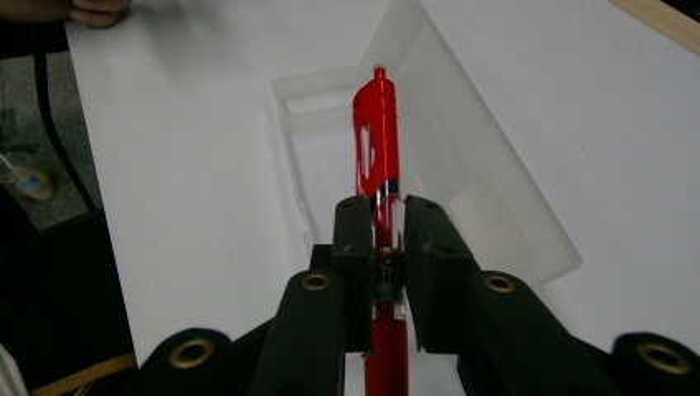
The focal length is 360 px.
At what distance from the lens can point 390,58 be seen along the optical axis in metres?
0.27

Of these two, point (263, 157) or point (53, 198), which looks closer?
point (263, 157)

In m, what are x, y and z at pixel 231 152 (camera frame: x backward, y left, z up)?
(-0.273, 0.089, 0.034)

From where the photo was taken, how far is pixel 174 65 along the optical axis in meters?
0.33

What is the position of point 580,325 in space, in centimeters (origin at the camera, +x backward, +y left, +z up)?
(-20.7, -13.4, -7.5)

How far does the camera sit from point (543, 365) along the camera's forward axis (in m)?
0.05

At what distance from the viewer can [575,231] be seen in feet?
0.78

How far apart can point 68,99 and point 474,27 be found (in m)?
1.45

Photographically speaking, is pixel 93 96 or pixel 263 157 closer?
pixel 263 157

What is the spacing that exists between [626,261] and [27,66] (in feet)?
6.44

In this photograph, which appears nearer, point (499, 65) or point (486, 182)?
point (486, 182)

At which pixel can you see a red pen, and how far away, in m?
(375, 141), 0.106 m

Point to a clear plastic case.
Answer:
(430, 165)

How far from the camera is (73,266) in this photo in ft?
1.04

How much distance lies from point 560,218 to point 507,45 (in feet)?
0.61

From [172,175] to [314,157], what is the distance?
10.4 centimetres

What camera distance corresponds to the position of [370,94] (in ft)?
0.39

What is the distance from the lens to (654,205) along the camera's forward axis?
249 millimetres

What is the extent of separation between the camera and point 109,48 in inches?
13.29
